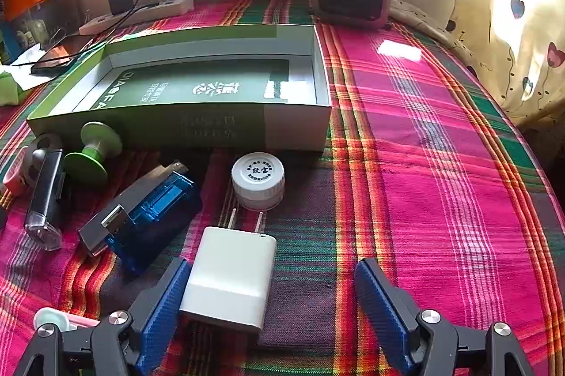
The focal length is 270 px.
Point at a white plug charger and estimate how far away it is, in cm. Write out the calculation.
Location: (231, 280)
Endpoints: (194, 259), (271, 275)
Size in pixels = √((271 - 194)² + (275 - 259)²) = 79 px
True size ≈ 3.1 cm
Distance = focal length · true size / size in pixels = 270 · 3.1 / 79 = 10.6 cm
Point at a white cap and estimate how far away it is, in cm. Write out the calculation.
Location: (259, 179)
Endpoints: (257, 152), (257, 211)
Size in pixels = 211 - 152 = 59 px
True size ≈ 3.1 cm
Distance = focal length · true size / size in pixels = 270 · 3.1 / 59 = 14.2 cm
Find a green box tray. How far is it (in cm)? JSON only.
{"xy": [202, 91], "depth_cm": 21.4}
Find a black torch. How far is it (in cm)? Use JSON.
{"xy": [46, 197], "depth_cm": 11.9}
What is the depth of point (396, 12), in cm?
38.3
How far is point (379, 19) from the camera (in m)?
0.313
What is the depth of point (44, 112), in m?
0.171
